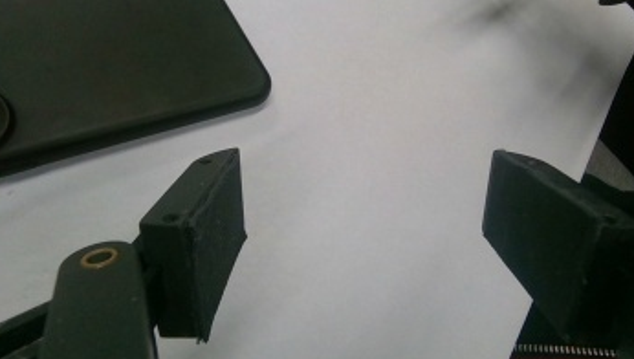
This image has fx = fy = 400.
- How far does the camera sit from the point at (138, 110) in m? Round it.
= 0.15
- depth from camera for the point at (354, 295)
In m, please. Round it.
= 0.17
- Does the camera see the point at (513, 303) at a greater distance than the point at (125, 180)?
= yes
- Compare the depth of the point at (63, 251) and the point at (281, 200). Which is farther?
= point at (281, 200)
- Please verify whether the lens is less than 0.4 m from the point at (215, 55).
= yes
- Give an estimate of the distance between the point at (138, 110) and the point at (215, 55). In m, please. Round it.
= 0.04
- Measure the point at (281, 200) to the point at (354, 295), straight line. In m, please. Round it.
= 0.05
